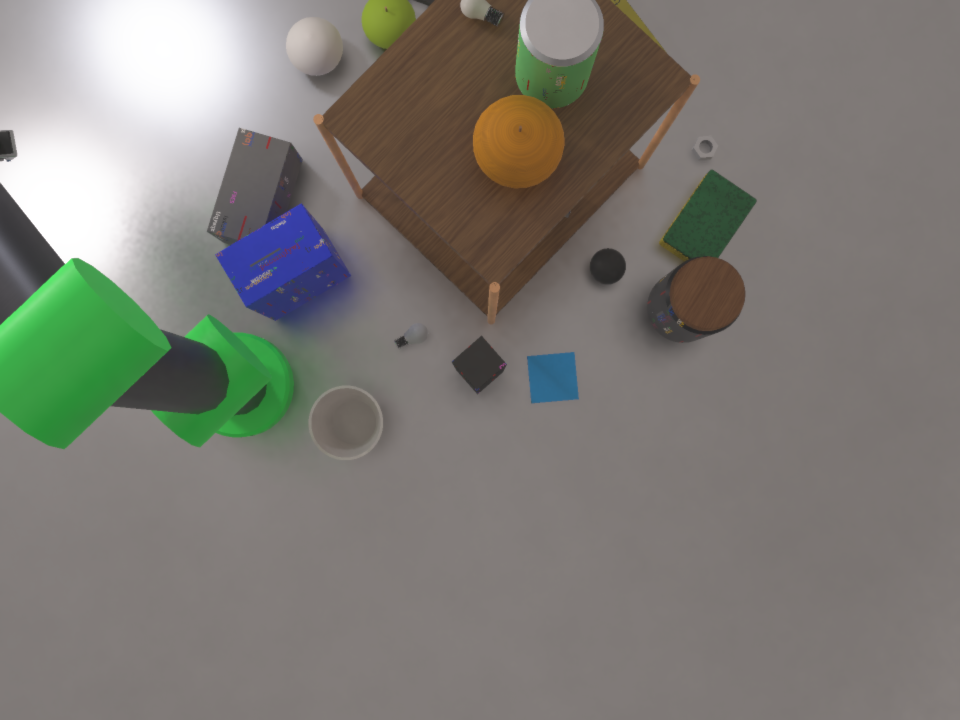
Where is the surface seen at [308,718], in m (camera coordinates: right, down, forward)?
(-0.202, 0.422, 1.234)

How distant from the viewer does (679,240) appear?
4.033ft

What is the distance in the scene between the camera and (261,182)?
118.8cm

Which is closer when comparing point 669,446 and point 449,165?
point 449,165

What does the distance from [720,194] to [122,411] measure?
754mm

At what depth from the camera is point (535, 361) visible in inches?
49.24

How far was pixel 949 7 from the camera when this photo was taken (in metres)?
1.28

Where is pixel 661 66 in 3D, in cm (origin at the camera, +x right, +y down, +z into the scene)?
(16.3, -26.4, 94.4)

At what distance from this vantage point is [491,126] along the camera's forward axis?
34.42 inches

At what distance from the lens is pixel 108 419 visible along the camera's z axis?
1253 mm

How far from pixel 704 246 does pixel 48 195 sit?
2.584 feet

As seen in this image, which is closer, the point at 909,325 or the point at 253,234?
the point at 253,234

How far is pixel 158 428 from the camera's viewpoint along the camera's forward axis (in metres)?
1.25

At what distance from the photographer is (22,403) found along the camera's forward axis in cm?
70.6

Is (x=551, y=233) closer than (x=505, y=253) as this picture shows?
No

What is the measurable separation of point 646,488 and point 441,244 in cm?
37.9

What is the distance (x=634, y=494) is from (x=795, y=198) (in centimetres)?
40.6
